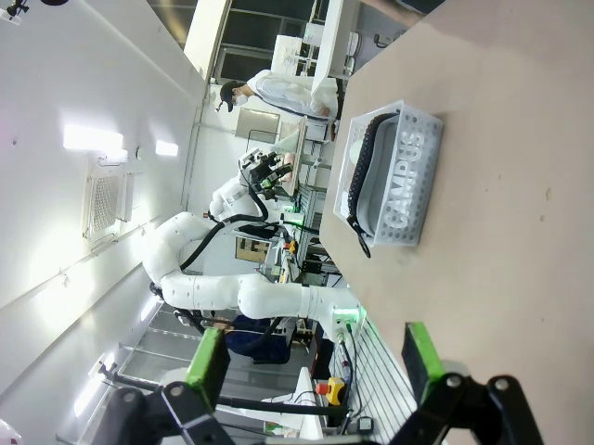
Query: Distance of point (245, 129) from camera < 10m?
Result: Yes
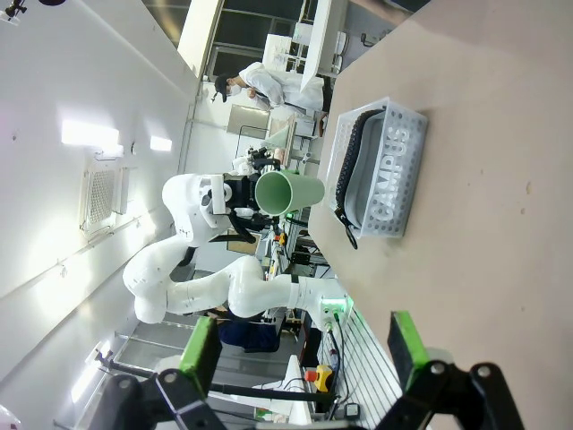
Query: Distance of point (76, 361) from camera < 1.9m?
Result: No
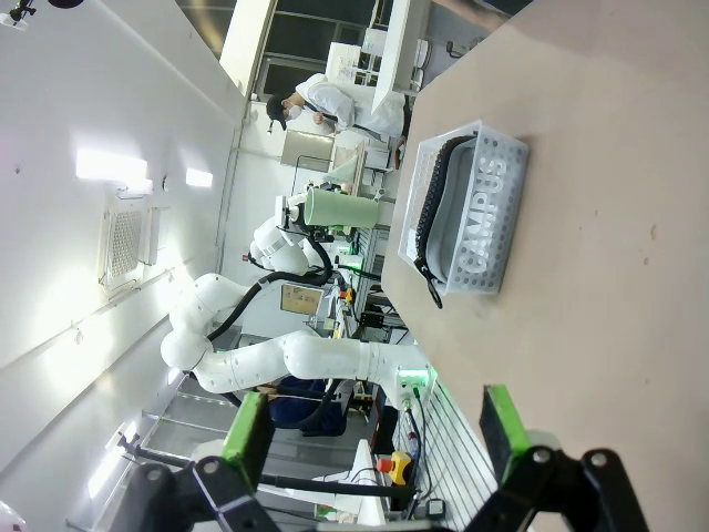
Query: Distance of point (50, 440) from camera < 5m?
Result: Yes
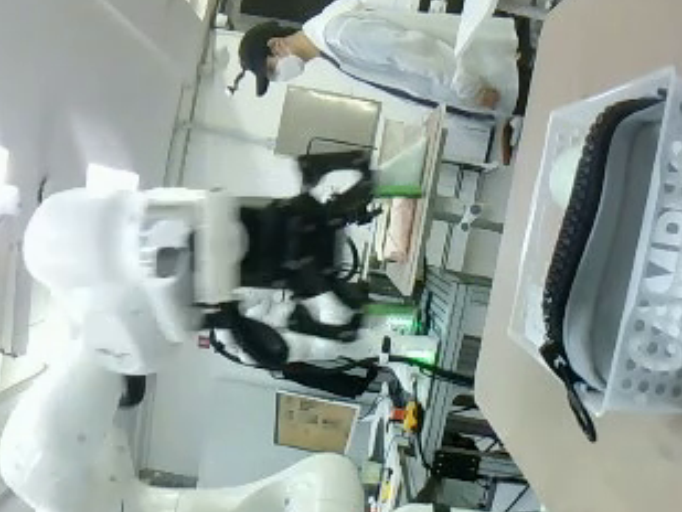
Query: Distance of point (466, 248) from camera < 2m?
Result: No
